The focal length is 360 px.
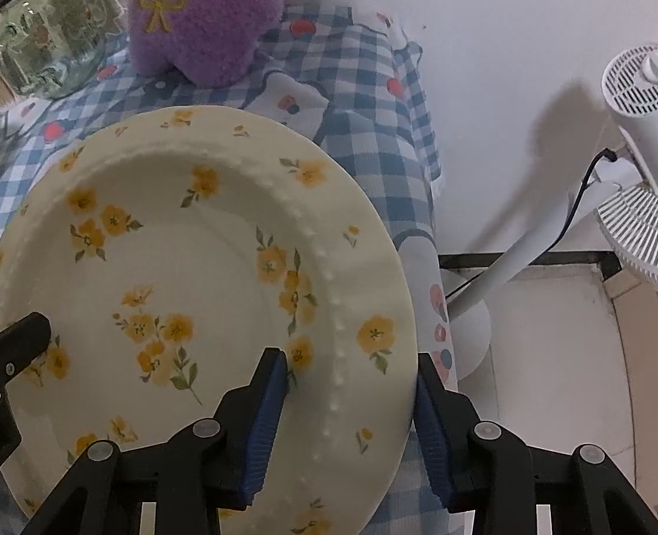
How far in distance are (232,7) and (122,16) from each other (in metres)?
0.20

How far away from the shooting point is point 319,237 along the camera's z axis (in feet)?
0.39

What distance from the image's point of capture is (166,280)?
0.15 m

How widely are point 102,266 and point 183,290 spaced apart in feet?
0.16

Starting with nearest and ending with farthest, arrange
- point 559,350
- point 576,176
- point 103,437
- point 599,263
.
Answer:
point 103,437, point 576,176, point 559,350, point 599,263

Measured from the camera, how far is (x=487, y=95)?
401 millimetres

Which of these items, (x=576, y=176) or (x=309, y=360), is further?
(x=576, y=176)

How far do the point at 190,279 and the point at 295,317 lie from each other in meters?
0.05

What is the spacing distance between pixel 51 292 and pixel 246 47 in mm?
203

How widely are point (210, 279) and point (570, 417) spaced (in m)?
1.05

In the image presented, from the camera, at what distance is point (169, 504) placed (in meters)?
0.05

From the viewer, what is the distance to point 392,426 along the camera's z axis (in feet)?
0.32

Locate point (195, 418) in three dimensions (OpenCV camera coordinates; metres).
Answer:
(-0.053, 0.059, 0.127)

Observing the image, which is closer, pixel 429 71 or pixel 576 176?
pixel 429 71

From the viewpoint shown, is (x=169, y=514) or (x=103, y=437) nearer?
(x=169, y=514)

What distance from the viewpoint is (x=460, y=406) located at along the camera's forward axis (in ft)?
0.28

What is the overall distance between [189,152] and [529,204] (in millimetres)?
701

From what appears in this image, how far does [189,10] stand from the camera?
18.2 centimetres

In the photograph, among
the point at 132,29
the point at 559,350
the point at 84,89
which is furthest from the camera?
the point at 559,350

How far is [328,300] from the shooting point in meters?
0.11

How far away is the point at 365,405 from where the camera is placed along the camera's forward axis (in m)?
0.10

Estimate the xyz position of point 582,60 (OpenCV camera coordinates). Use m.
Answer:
(0.318, -0.266, 0.317)

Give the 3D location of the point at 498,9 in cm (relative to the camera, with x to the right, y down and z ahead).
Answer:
(17.5, -27.5, 27.9)
